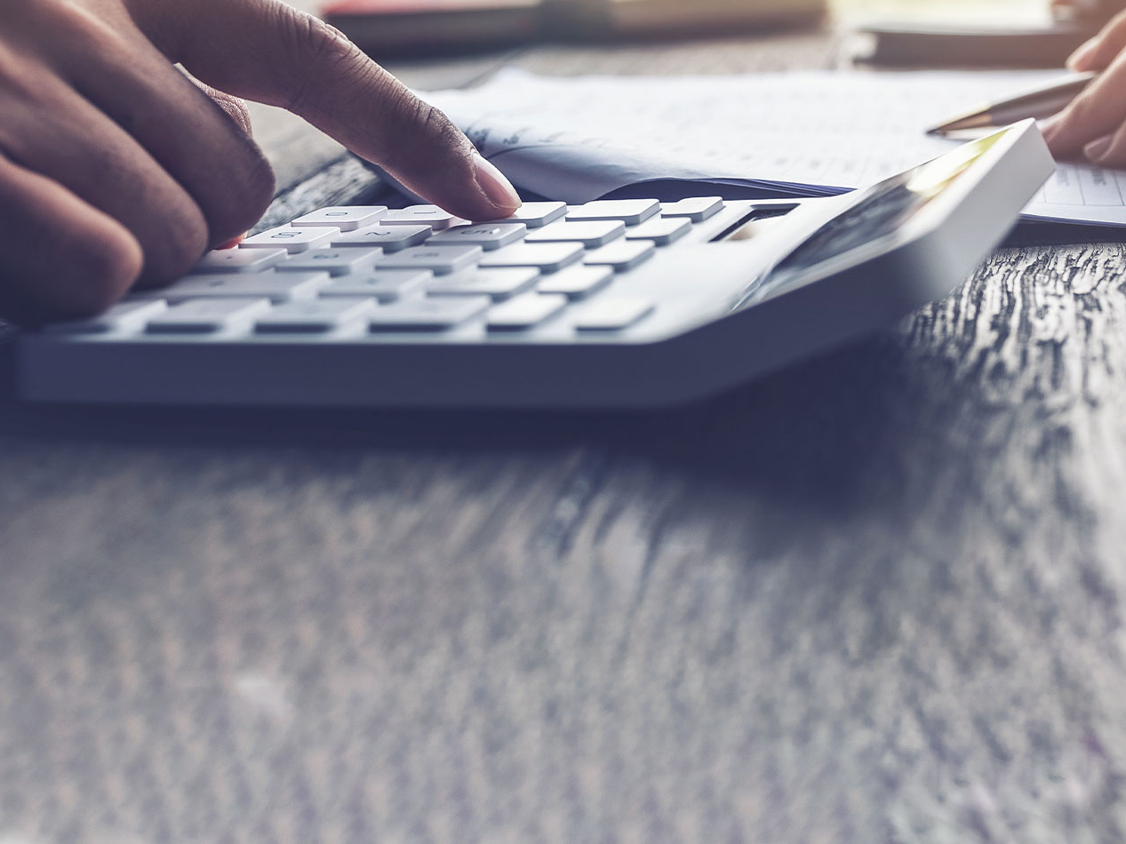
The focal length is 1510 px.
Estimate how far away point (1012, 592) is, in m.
0.190
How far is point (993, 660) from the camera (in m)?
0.180
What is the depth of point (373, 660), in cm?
18.5
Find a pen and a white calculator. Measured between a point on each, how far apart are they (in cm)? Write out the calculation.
Pen: at (1023, 105), depth ≈ 42.0 cm
White calculator: at (547, 293), depth ≈ 24.5 cm
Difference in the image plane ≈ 12.6 cm
Depth difference = 42.0 - 24.5 = 17.5 cm
Straight-line distance = √(difference in the image plane² + depth difference²) = √(12.6² + 17.5²) = 21.6 cm
